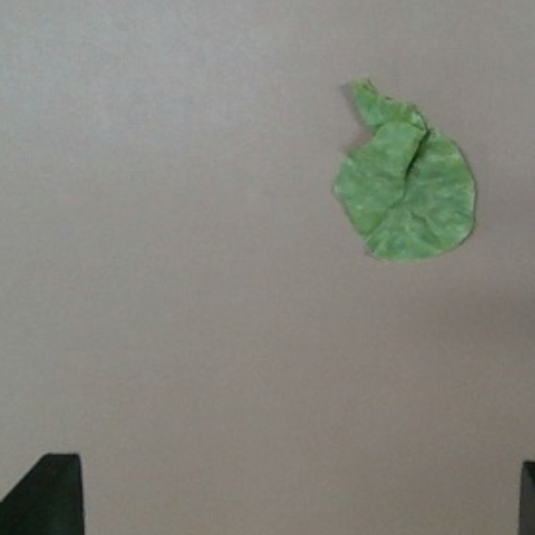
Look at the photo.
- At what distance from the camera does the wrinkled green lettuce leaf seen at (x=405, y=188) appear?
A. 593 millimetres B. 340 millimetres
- A
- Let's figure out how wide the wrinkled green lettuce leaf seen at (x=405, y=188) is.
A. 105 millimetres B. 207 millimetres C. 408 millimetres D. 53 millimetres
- A
